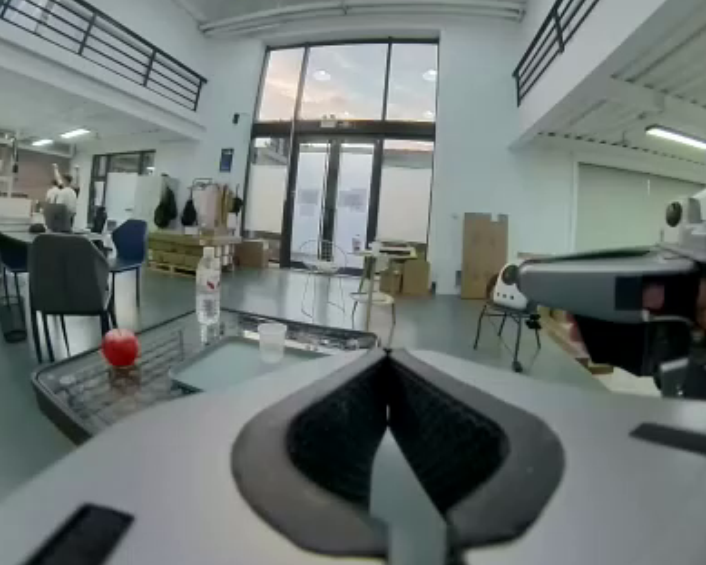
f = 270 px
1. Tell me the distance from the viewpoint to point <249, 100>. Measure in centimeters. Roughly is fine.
414 cm
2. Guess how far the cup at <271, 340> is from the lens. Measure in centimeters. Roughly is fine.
64 cm
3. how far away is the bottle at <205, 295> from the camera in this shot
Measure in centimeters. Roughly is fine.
77 cm
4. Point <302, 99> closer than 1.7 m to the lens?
No
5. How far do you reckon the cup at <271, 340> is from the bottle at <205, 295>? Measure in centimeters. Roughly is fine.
29 cm
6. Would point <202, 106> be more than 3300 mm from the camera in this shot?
Yes
